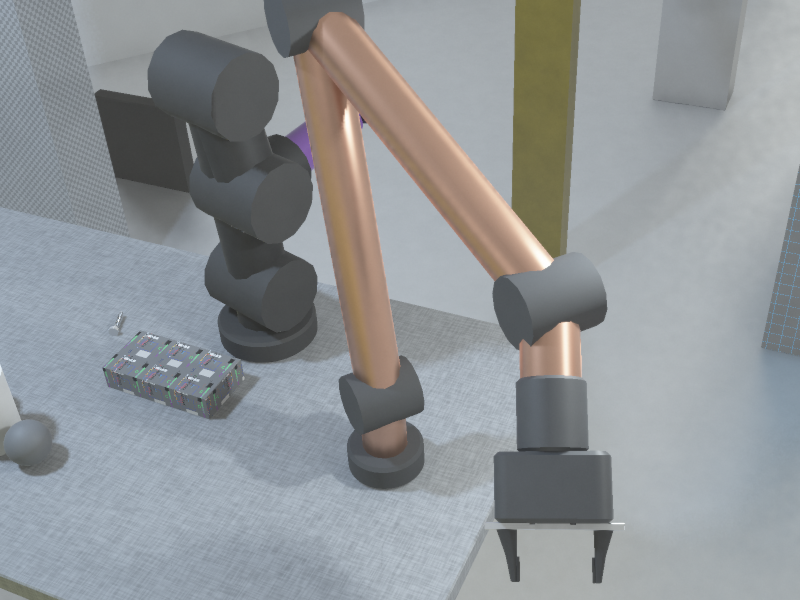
> For this image, determine the depth of the ball seen at <28, 442>. Report lengths in m.
Roughly 1.25 metres
> Depth estimate for the box seen at <174, 373>, please. Report lengths in m.
Roughly 1.35 metres
> Is it the surface at <789, 49> or the surface at <425, 375> that's closer to the camera?
The surface at <425, 375>
> The box seen at <174, 373> and the surface at <110, 381>: distance (m)?
Roughly 0.10 metres
> How far into the scene is the surface at <335, 394>, counting from the camera (m)?
Roughly 1.36 metres
> Is the separation between the surface at <74, 365> and the camera under 2.8 metres?
Yes
